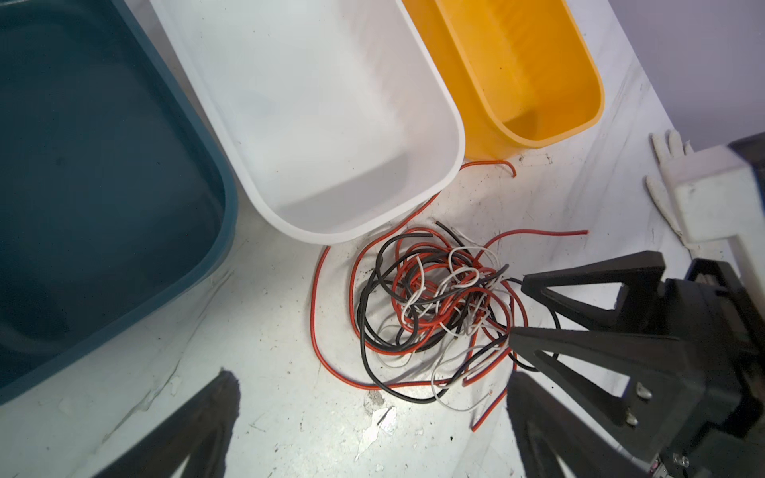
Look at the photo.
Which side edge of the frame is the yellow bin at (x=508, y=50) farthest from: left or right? Left
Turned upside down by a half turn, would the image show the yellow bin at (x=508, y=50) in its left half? Yes
